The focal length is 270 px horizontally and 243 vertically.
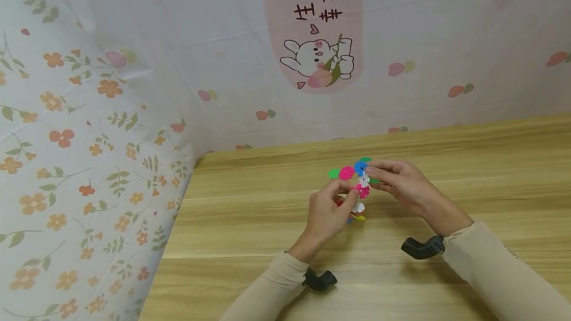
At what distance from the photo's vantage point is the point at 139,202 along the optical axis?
0.590 meters

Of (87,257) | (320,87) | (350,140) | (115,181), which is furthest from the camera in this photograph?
(350,140)

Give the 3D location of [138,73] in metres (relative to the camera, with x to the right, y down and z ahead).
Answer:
(-0.285, -0.188, 0.529)

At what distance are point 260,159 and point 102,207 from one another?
389 mm

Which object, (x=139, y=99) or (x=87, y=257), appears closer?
(x=87, y=257)

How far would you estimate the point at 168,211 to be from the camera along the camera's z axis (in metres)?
0.670

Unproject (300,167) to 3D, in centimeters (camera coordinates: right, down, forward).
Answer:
(4.0, 1.9, 71.4)

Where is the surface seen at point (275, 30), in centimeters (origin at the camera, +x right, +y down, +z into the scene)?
(-1.9, -27.0, 51.0)

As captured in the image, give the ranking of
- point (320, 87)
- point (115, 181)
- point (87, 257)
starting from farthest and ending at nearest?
point (320, 87), point (115, 181), point (87, 257)

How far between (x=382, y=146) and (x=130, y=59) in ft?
1.954

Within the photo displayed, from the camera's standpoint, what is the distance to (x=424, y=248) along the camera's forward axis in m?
0.402

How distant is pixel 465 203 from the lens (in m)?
0.539

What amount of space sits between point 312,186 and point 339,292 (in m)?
0.279

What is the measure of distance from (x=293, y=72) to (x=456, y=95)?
0.373 meters

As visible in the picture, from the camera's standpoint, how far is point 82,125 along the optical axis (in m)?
0.480

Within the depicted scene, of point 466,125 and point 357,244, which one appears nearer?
point 357,244

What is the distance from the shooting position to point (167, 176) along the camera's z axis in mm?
689

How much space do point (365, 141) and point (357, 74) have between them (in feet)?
0.711

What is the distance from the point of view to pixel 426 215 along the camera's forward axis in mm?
423

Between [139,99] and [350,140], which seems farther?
[350,140]

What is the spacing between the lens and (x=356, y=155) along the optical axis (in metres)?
0.699

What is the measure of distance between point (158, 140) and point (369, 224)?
52.9cm

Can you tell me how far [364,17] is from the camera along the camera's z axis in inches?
18.53
